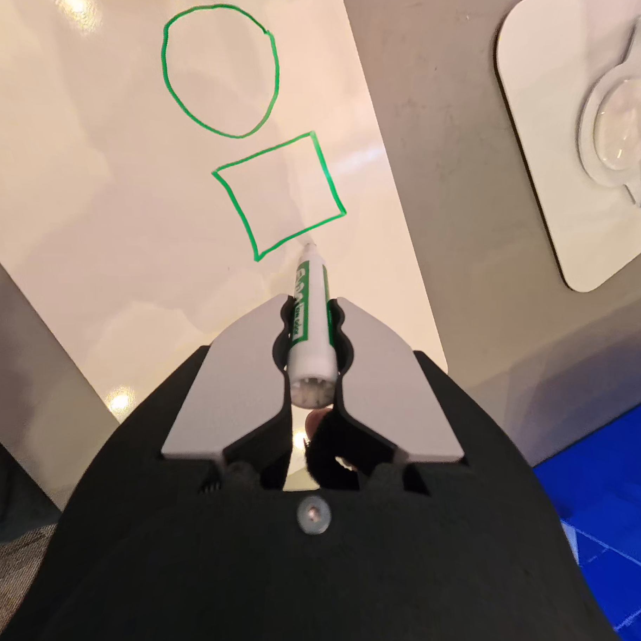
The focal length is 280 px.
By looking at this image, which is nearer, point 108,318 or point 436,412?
point 436,412

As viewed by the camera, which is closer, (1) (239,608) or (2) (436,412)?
(1) (239,608)

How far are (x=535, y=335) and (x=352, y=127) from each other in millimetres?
235

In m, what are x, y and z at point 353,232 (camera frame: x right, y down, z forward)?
(0.023, -0.060, 0.193)

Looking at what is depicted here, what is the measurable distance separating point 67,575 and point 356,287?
0.598 feet

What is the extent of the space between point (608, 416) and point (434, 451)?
38.2cm

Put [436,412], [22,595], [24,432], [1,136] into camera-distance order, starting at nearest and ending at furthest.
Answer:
[436,412]
[1,136]
[24,432]
[22,595]

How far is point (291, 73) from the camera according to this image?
0.533 feet

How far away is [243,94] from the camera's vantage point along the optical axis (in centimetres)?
15.8

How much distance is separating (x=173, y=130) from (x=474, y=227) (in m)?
0.21

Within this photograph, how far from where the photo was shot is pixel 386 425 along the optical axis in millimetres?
70

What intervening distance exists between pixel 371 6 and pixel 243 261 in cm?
16.9

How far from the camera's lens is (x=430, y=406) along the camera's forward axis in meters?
0.08

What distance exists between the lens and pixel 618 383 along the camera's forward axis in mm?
305

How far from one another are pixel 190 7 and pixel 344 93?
3.54 inches

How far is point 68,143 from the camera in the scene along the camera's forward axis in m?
0.14

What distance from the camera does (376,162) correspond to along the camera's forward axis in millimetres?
187

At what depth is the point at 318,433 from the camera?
0.504ft

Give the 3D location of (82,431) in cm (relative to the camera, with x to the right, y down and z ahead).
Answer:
(-14.8, 6.8, 17.4)

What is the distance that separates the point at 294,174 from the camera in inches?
6.88

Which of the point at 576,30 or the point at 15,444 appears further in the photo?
the point at 576,30

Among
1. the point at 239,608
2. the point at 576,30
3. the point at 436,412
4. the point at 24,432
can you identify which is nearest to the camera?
the point at 239,608

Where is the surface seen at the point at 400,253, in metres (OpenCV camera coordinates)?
(0.058, -0.049, 0.206)
